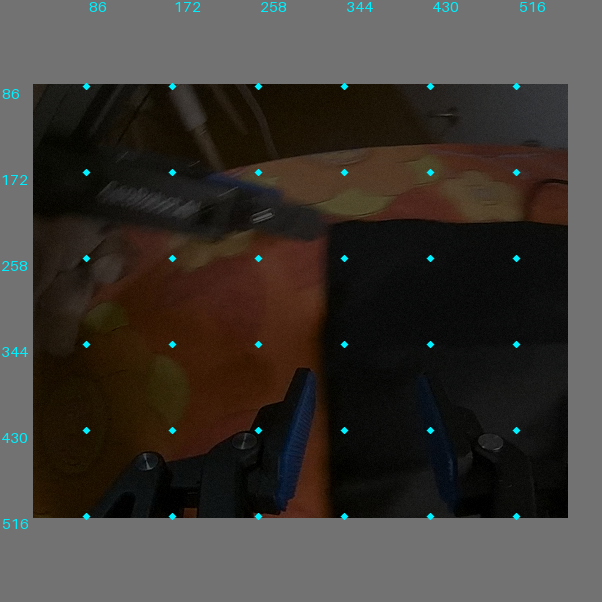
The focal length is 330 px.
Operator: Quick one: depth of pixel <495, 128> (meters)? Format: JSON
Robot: {"value_m": 0.517}
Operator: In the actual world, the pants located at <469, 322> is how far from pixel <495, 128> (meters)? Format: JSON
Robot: {"value_m": 0.589}
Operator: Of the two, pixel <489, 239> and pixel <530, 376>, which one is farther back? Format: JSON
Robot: {"value": "pixel <489, 239>"}
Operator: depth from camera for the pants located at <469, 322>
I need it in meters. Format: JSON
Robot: {"value_m": 0.154}
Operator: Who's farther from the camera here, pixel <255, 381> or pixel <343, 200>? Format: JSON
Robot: {"value": "pixel <343, 200>"}
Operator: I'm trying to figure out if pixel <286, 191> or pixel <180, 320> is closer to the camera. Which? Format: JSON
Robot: {"value": "pixel <180, 320>"}
